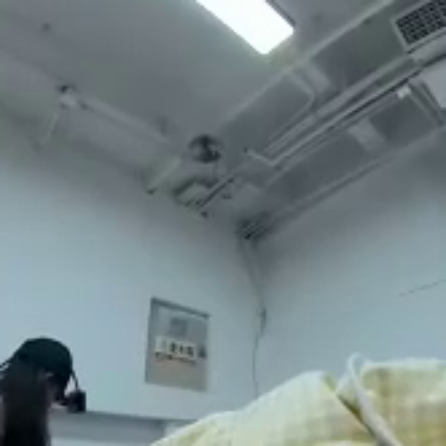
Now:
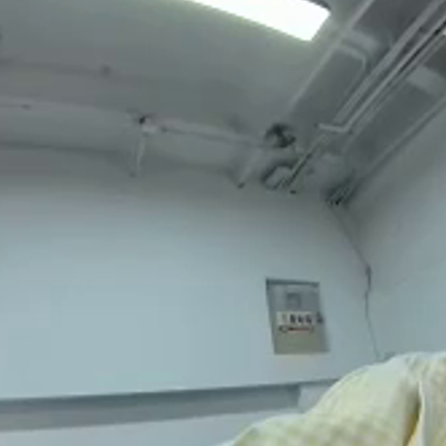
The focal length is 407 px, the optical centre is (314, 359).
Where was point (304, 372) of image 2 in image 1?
[173, 408]
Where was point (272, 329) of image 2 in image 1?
[148, 354]
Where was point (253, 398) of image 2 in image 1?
[114, 427]
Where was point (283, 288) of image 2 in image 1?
[170, 313]
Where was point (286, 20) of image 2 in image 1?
[251, 28]
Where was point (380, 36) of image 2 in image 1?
[334, 76]
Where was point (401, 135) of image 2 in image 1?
[328, 184]
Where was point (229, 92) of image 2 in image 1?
[166, 91]
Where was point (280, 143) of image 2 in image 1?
[203, 157]
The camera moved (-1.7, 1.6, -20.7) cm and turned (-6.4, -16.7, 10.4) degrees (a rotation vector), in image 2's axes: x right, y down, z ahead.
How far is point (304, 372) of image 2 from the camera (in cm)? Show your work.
Match in image 1: (173, 408)
Lens distortion: small
With the camera's turn undone = (173, 408) rotated by (6.4, 16.7, -10.4) degrees = (303, 374)
Shift in y = 374 - 372 = 2 px, too small to triangulate
Estimated depth: about 283.5 cm
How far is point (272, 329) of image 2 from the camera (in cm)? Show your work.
Match in image 1: (148, 354)
Lens distortion: too large to triangulate
Estimated depth: about 278.2 cm
